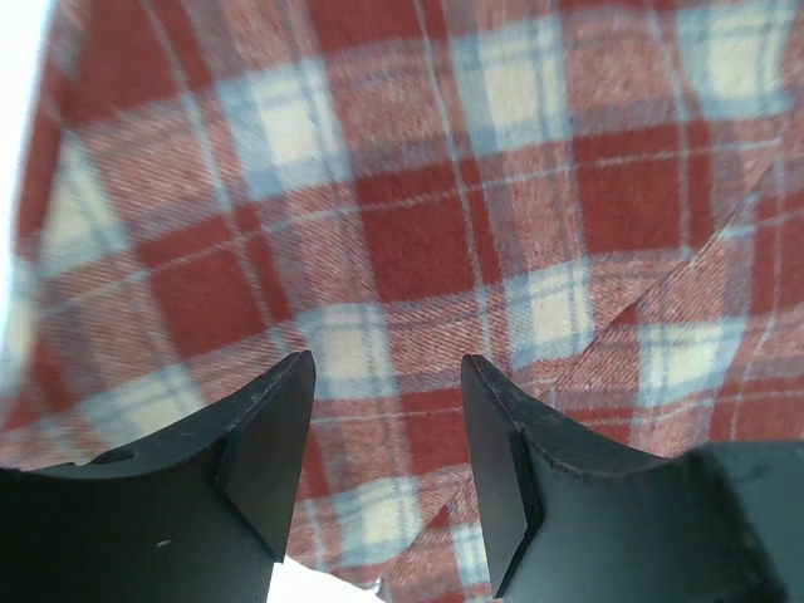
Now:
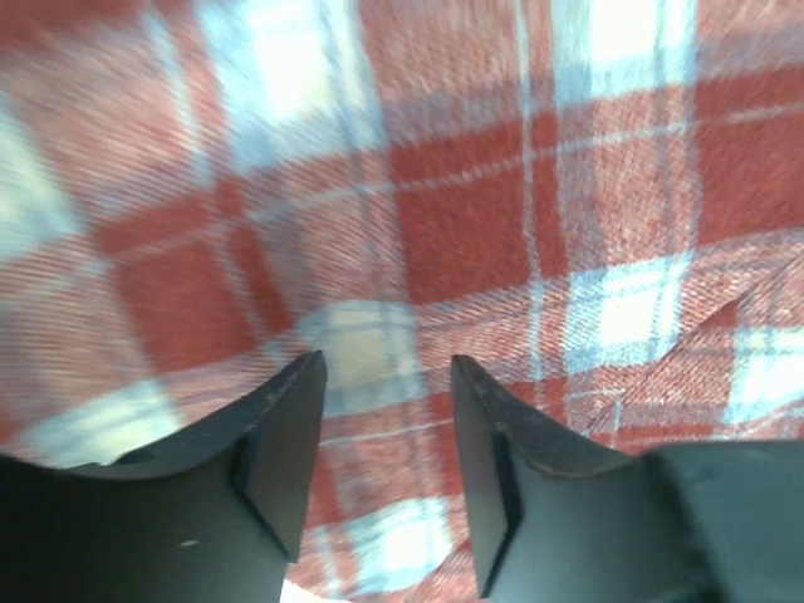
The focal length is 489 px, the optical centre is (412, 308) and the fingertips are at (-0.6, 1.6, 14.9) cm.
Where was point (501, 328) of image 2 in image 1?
[458, 330]
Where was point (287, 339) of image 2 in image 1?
[288, 328]
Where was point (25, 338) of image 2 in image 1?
[84, 327]
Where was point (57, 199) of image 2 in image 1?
[115, 223]
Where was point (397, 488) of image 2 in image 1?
[375, 466]
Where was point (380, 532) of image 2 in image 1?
[360, 505]
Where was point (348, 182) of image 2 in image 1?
[331, 205]
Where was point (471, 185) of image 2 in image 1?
[415, 209]
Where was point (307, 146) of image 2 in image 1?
[302, 179]
